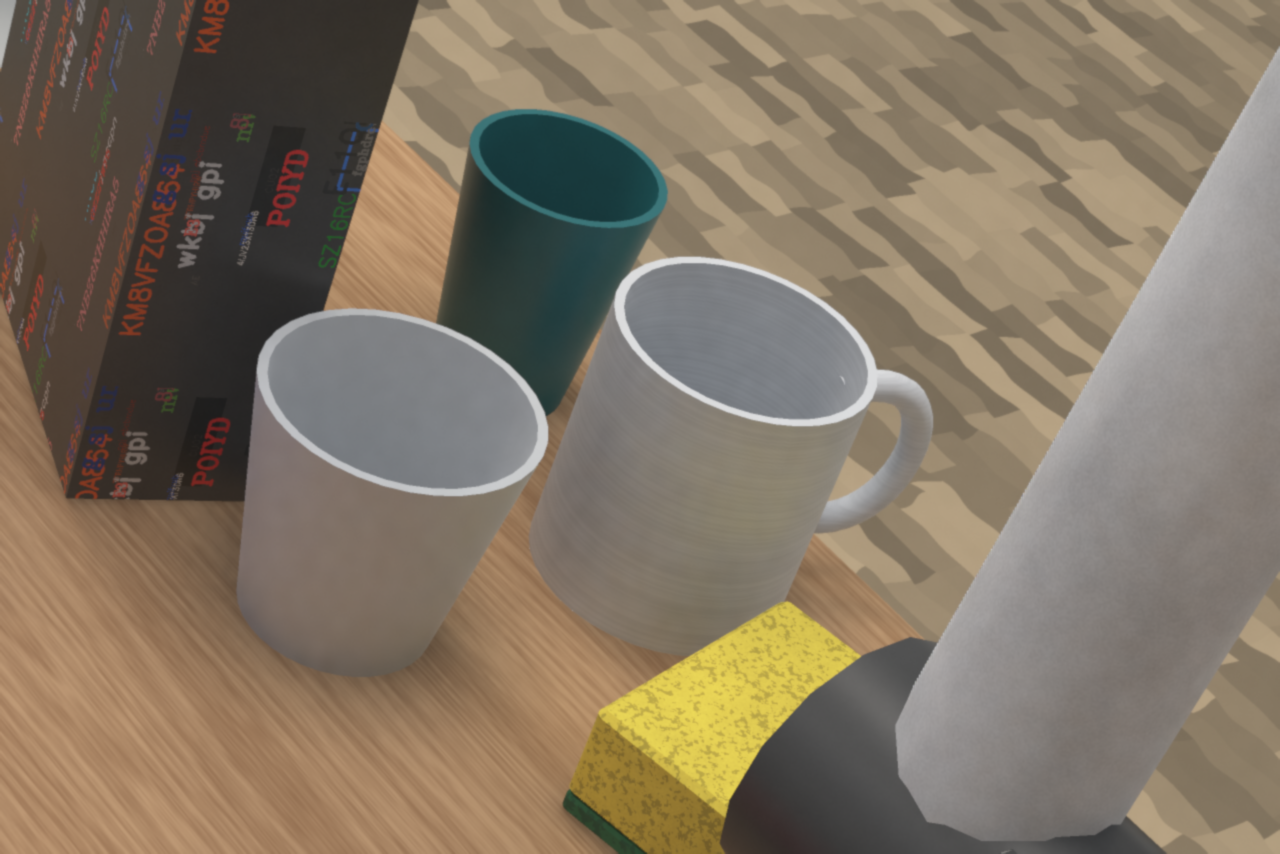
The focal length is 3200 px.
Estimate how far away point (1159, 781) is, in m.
2.595
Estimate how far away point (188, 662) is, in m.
0.902
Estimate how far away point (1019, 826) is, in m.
0.726
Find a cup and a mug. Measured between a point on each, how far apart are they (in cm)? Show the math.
Cup: pixel (355, 533), depth ≈ 87.6 cm
Mug: pixel (703, 478), depth ≈ 93.3 cm
Offset in the image plane ≈ 9.7 cm
Depth offset = 93.3 − 87.6 = 5.7 cm
Total distance = √(offset in the image plane² + depth offset²) = √(9.7² + 5.7²) = 11.3 cm
